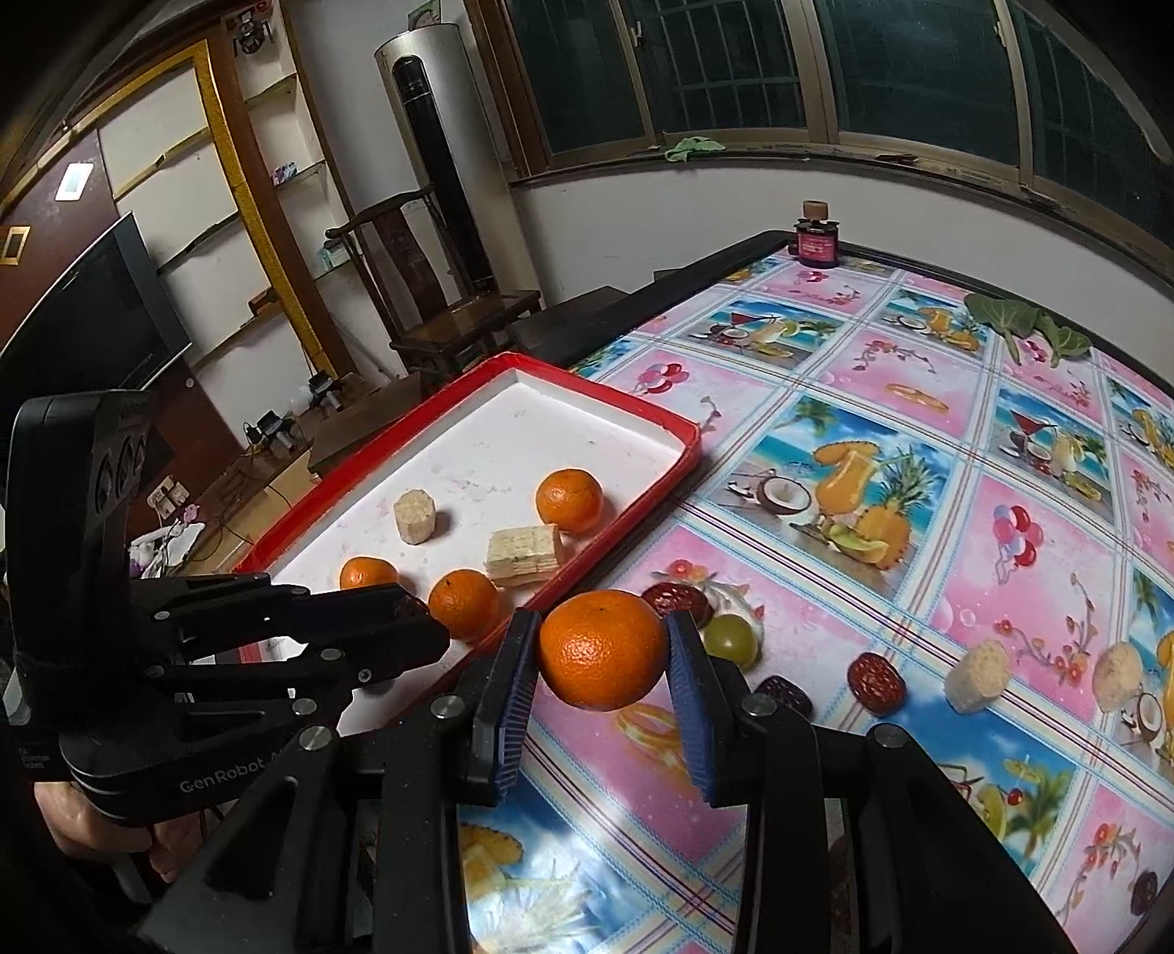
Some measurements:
**Question:** If someone denied that the green grape located at (727, 637) is farther from the camera than the beige peeled chunk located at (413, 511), would they be right or wrong?
A) wrong B) right
**Answer:** B)

**Question:** If a vertical line is drawn on the image halfway between the beige peeled chunk and the green grape located at (727, 637), is the beige peeled chunk to its right or left?
A) left B) right
**Answer:** A)

**Question:** Switching this landscape shot to portrait by rotating it 90 degrees to the right, is the green grape located at (727, 637) above or below the beige peeled chunk?
A) below B) above
**Answer:** A)

